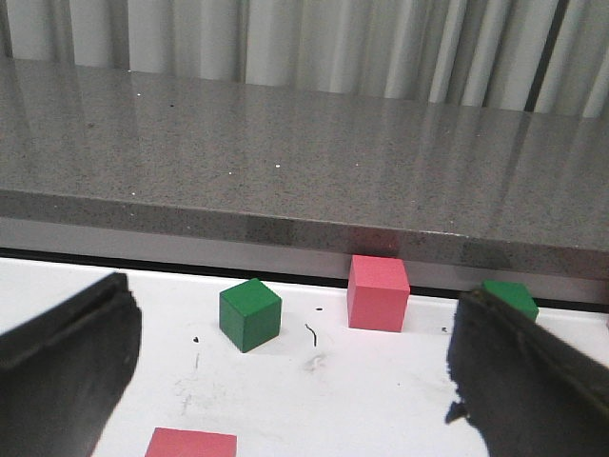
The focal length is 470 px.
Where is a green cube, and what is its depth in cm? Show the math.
Pixel: (250, 307)
Opposite edges: (220, 329), (280, 297)
Span in pixels = √((280 - 220)² + (329 - 297)²) = 68 px
True span ≈ 7.5 cm
Distance from the camera = focal length × true span / span in pixels = 470 × 7.5 / 68 = 51.8 cm
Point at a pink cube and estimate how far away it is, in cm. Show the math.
Pixel: (379, 288)
Opposite edges: (374, 328), (381, 258)
Span in pixels = √((381 - 374)² + (328 - 258)²) = 70 px
True span ≈ 8.0 cm
Distance from the camera = focal length × true span / span in pixels = 470 × 8.0 / 70 = 53.7 cm
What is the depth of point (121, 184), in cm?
58.8
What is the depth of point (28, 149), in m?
0.656
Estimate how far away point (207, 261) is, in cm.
58.9
